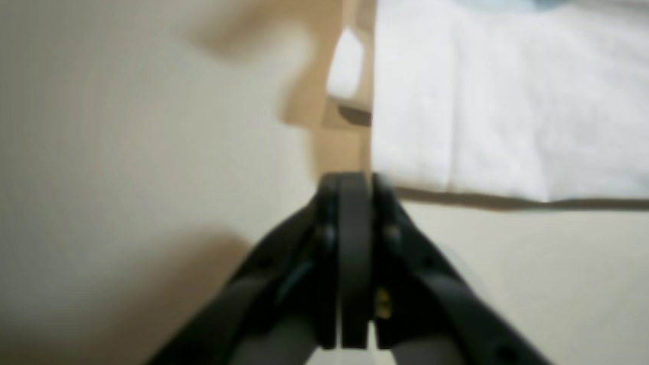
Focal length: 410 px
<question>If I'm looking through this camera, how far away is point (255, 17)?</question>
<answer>About 0.20 m from the camera.</answer>
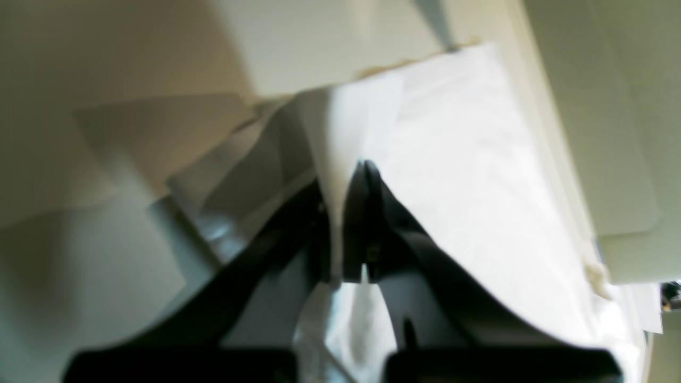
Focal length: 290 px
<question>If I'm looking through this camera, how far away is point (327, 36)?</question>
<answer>About 0.22 m from the camera.</answer>
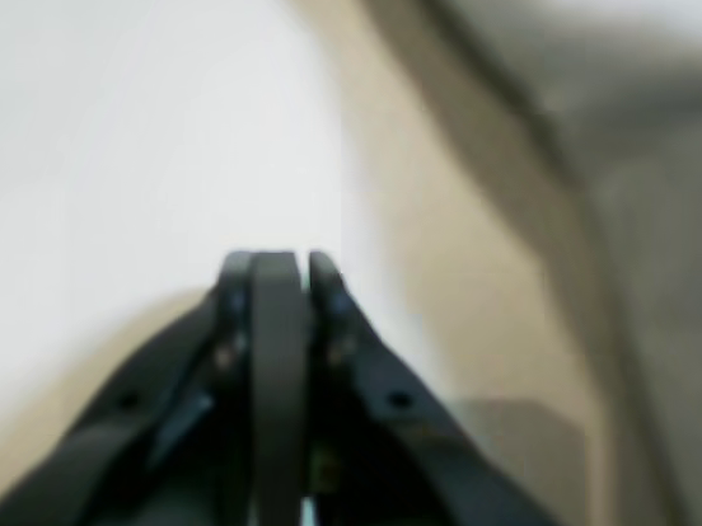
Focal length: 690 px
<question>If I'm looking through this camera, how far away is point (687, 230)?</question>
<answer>About 0.13 m from the camera.</answer>
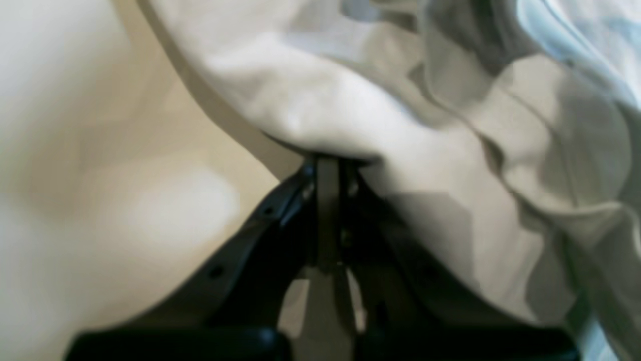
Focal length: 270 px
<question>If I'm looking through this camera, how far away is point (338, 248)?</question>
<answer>About 0.10 m from the camera.</answer>
